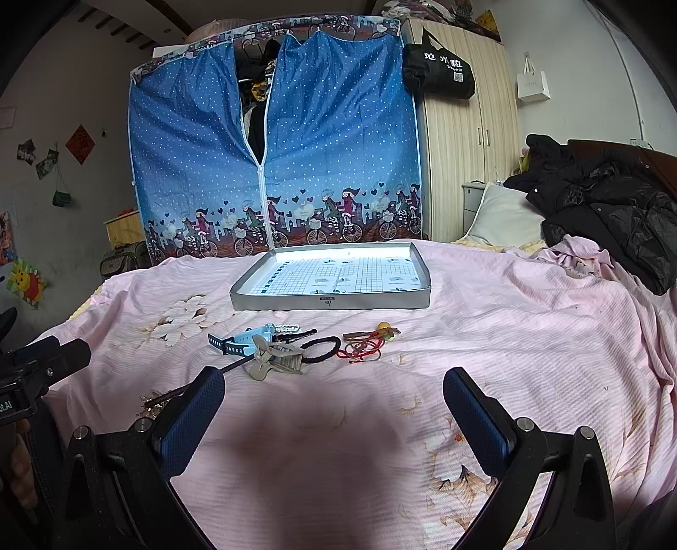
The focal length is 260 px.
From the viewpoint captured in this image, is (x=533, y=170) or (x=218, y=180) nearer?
(x=533, y=170)

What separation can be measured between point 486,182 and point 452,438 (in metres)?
1.484

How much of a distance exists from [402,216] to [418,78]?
2.406 ft

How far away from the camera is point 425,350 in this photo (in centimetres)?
29.5

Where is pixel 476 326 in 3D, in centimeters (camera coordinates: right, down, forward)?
(19.7, 4.4, 32.0)

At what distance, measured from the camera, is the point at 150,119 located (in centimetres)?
89.4

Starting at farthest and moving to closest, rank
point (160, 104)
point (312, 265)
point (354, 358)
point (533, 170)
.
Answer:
point (160, 104), point (533, 170), point (312, 265), point (354, 358)

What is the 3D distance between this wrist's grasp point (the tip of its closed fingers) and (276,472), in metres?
0.117

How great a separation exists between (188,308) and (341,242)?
908 millimetres

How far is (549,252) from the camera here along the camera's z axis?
0.528 metres

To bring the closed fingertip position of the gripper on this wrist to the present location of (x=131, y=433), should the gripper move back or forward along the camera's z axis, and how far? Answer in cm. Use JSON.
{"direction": "back", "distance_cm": 7.5}

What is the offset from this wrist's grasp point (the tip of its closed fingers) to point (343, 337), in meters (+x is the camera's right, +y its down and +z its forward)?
(0.011, 0.020, 0.214)

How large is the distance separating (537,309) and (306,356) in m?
0.348

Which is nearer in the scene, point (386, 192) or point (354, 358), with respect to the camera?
point (354, 358)

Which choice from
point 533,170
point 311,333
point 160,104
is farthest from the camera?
point 160,104

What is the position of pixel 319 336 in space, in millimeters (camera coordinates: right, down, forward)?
(-20, 57, 353)

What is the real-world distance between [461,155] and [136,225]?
199.5 cm

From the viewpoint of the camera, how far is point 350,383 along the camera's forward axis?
25.2cm

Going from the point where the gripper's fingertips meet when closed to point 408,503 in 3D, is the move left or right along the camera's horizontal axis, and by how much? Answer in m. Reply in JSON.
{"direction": "right", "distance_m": 0.053}

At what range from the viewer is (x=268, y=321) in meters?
0.406

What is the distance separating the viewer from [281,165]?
1071mm

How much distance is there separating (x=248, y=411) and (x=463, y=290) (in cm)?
38.2

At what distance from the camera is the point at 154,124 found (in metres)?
0.912

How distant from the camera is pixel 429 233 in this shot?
1.336m

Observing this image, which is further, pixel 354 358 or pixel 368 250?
pixel 368 250

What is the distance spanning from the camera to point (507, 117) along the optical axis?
1024mm

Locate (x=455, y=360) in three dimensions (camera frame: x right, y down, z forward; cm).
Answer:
(13.8, 7.4, 26.7)
